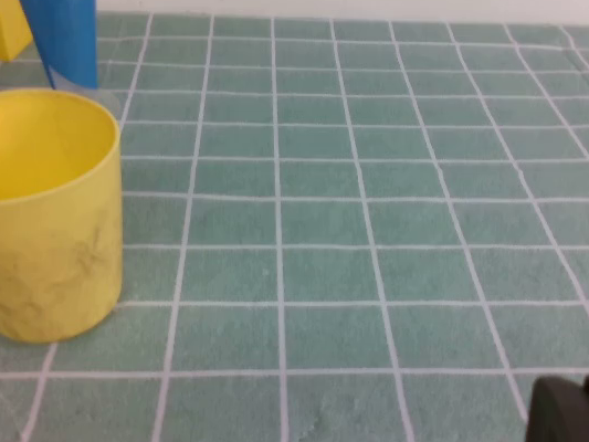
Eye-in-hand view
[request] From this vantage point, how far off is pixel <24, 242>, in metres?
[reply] 0.242 m
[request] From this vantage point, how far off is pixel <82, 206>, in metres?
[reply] 0.248 m
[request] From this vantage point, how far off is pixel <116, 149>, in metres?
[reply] 0.260 m
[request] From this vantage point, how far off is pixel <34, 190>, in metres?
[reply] 0.310 m
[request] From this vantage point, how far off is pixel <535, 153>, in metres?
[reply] 0.441 m
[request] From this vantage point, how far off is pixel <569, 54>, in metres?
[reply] 0.563 m
